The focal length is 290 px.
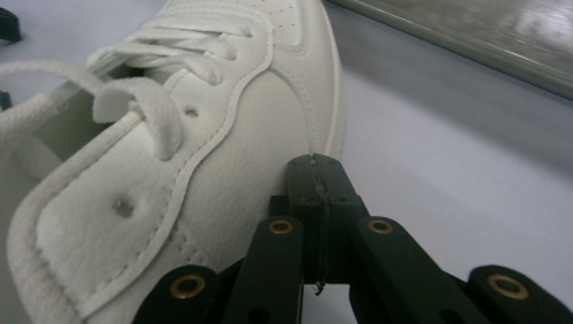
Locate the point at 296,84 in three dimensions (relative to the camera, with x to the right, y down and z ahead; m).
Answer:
(0.005, -0.034, 0.128)

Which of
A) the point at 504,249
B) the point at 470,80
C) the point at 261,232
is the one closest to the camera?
the point at 261,232

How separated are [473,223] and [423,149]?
0.043 metres

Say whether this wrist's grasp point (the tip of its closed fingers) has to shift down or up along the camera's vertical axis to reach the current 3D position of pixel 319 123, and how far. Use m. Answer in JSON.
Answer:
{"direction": "up", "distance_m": 0.023}

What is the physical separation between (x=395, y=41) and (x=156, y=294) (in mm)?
191

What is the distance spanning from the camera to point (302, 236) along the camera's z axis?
67 mm

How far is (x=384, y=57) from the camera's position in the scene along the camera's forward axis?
18.2 cm

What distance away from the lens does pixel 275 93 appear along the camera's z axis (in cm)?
11.6

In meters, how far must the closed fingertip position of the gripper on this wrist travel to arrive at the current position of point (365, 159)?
0.057

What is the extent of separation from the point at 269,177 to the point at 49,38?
0.255 meters

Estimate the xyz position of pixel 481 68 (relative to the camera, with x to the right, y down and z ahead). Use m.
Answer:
(0.113, -0.054, 0.169)

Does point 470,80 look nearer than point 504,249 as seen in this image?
No

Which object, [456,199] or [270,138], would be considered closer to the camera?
[270,138]

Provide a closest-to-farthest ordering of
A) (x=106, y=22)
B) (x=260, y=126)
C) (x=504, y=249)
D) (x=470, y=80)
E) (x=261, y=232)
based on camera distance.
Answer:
1. (x=261, y=232)
2. (x=260, y=126)
3. (x=504, y=249)
4. (x=470, y=80)
5. (x=106, y=22)

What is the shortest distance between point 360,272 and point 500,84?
0.511 feet

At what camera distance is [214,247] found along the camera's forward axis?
0.262ft

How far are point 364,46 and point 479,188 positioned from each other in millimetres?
107

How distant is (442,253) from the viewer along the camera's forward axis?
0.134 meters

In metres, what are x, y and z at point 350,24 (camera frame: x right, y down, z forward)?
(0.043, -0.092, 0.196)

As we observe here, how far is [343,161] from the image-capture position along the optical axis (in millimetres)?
159

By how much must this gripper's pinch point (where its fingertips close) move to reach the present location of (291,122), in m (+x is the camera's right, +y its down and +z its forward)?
(-0.007, -0.022, 0.005)

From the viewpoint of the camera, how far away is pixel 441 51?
17.7 centimetres

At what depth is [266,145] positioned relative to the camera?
3.94 inches

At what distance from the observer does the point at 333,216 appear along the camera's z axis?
77mm

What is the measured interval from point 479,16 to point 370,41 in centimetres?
6.7

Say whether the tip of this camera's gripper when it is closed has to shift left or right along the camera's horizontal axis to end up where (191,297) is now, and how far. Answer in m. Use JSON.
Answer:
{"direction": "left", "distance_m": 0.026}

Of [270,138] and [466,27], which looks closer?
[270,138]
